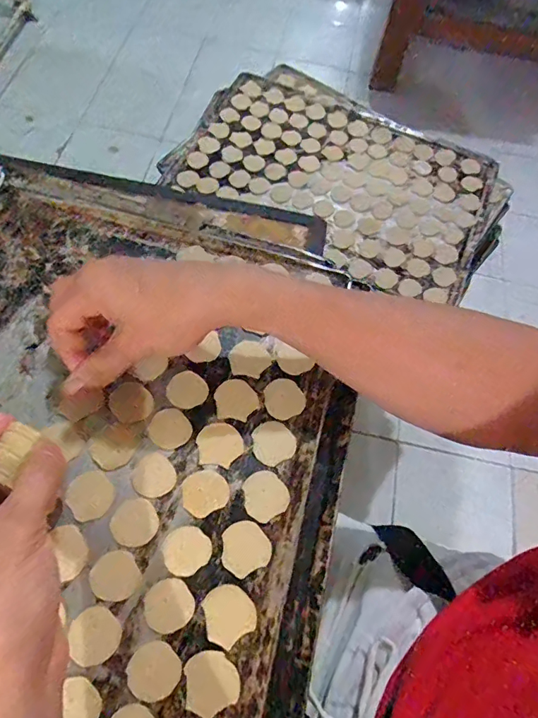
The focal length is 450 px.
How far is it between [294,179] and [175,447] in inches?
19.99

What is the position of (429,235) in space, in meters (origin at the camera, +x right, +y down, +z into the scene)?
(0.236, -0.181, 0.667)

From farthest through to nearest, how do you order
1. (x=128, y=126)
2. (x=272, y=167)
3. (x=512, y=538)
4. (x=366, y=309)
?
(x=128, y=126) > (x=512, y=538) > (x=272, y=167) > (x=366, y=309)

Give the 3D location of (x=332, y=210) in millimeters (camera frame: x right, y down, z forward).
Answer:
(94, -220, 676)

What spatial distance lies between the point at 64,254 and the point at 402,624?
0.424m

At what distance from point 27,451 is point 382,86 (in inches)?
86.89

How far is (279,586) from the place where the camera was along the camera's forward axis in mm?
296

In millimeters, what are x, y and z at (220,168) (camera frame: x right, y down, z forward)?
(-73, -288, 689)

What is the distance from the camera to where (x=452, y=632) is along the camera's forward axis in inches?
12.75

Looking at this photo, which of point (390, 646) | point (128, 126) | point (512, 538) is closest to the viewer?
point (390, 646)

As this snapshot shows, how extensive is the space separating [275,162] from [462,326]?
508 millimetres

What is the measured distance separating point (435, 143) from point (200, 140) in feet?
1.252

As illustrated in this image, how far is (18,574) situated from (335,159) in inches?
27.19

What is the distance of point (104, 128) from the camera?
1771mm

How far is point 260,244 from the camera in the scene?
16.23 inches

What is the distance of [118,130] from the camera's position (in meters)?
1.734

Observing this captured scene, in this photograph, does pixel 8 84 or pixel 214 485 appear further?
pixel 8 84

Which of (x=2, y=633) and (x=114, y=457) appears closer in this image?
(x=2, y=633)

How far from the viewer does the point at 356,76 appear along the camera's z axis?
212.4 centimetres

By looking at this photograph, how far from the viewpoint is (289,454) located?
334 millimetres

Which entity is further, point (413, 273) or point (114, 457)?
point (413, 273)

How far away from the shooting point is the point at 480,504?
3.914 ft

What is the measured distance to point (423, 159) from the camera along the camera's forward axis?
0.734 metres
